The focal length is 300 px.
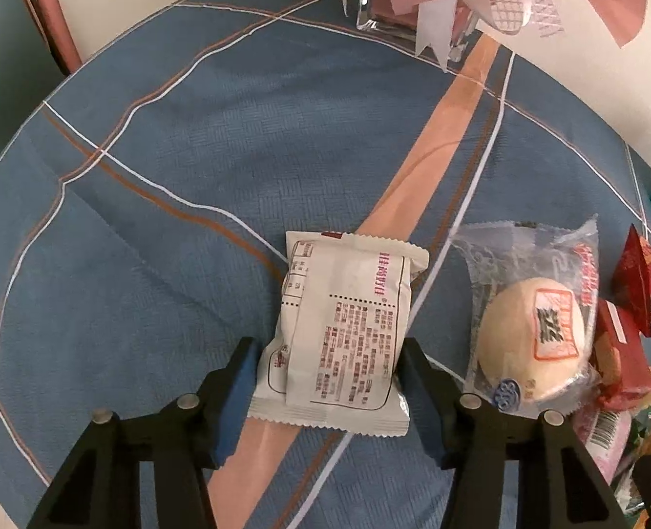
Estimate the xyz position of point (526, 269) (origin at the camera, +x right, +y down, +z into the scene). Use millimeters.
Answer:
(81, 2, 102)

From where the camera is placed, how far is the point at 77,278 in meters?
0.13

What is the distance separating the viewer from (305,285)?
11.6 cm

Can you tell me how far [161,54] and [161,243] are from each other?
21.6 centimetres

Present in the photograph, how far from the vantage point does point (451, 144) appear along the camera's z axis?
0.17 meters

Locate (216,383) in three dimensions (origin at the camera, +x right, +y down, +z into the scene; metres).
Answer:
(-0.033, 0.036, 0.081)

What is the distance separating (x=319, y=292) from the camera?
11.5 centimetres

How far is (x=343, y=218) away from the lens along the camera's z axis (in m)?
0.15

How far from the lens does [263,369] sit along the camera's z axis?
113mm

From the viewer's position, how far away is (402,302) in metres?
0.11

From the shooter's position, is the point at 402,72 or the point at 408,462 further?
the point at 402,72

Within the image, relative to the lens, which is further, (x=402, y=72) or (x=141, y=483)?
(x=402, y=72)

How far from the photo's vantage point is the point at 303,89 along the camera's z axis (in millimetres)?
182

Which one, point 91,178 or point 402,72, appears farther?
point 402,72

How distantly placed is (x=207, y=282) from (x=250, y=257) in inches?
0.92

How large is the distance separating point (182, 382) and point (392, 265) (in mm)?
105

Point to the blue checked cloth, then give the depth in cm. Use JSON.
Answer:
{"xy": [181, 166], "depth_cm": 15.6}

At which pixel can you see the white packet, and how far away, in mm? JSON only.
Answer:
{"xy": [345, 332], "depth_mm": 110}

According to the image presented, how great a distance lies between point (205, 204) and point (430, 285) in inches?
4.76

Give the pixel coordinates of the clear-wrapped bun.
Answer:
(535, 339)
